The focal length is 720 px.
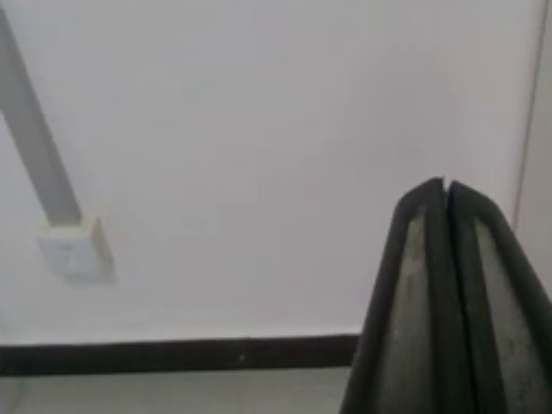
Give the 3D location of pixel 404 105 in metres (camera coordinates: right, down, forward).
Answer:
(0.143, -0.113, 0.791)

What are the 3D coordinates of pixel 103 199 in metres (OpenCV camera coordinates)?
(-0.204, -0.009, 0.912)

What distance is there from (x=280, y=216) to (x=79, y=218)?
24.5cm

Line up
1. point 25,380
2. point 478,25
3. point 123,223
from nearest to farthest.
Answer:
point 478,25, point 123,223, point 25,380

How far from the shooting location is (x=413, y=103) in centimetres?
79.0

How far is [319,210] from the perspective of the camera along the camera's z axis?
90.1 cm

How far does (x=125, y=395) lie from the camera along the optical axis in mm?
1096

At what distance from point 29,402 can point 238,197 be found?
1.600 ft

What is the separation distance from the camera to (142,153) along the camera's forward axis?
86.3 centimetres

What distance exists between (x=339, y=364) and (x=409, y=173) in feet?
1.13

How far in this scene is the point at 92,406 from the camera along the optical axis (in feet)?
3.58

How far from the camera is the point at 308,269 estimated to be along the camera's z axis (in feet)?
3.18

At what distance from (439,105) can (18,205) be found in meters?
0.52

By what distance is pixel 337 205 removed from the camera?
0.89 m

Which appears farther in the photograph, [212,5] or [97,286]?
[97,286]

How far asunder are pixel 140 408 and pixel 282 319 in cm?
24.8

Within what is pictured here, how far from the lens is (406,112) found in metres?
0.80

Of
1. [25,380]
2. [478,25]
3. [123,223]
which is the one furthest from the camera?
[25,380]

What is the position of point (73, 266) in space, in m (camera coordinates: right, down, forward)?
(-0.253, 0.077, 0.960)

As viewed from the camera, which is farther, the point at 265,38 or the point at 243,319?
the point at 243,319

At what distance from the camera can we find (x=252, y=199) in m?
0.90

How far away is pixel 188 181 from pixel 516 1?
42.6cm
